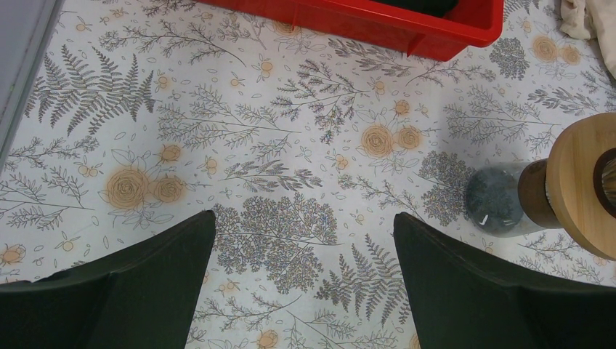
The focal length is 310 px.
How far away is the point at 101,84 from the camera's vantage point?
33.5 centimetres

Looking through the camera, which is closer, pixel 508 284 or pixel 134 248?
pixel 508 284

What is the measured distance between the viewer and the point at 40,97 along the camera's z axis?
32.4 cm

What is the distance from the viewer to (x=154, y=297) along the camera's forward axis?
0.298ft

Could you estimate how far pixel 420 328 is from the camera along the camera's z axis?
0.384 ft

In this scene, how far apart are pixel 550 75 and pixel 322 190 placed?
0.360m

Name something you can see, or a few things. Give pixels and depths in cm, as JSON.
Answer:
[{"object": "wooden-collared dripper", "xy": [581, 182], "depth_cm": 23.8}]

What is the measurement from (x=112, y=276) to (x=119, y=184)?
0.956ft

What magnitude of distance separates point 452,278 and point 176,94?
1.117ft

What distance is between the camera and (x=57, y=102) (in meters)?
0.326

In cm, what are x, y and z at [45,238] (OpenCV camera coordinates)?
(-26.0, 5.9, 30.4)

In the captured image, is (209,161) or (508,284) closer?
(508,284)

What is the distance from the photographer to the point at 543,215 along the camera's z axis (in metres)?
0.281

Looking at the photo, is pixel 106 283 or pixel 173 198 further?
pixel 173 198

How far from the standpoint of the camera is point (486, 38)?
32.5 centimetres

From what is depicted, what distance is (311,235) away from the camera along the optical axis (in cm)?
34.3

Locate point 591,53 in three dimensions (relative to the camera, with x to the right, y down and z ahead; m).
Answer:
(0.402, -0.177, 0.441)

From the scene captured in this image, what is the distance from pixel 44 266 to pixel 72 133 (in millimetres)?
135
